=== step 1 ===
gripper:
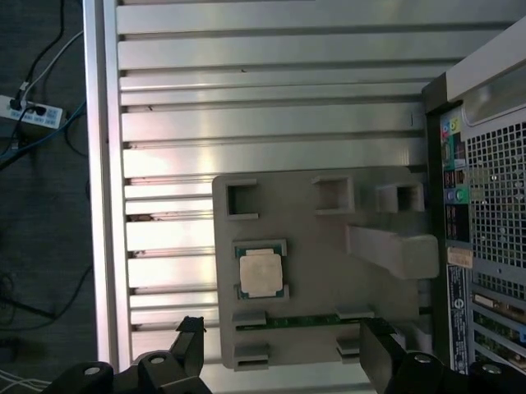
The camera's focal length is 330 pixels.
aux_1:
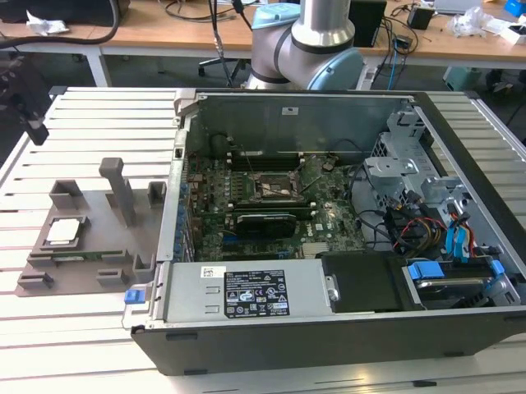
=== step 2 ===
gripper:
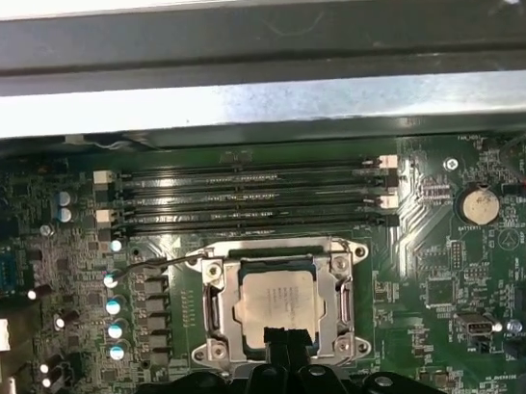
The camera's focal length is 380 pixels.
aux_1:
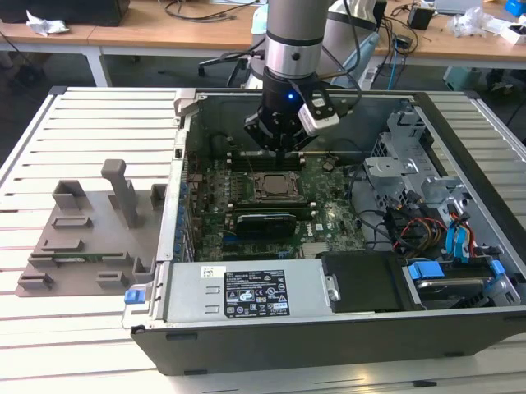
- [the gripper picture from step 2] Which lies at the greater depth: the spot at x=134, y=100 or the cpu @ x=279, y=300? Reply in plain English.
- I'd go with the cpu @ x=279, y=300.
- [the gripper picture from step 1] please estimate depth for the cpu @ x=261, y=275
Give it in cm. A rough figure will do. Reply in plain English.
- That's 33 centimeters.
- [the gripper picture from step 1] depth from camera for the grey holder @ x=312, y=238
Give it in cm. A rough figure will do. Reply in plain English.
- It's about 35 centimeters away.
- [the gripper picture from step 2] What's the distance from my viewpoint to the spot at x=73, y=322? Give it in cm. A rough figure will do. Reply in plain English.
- 22 centimeters, roughly.
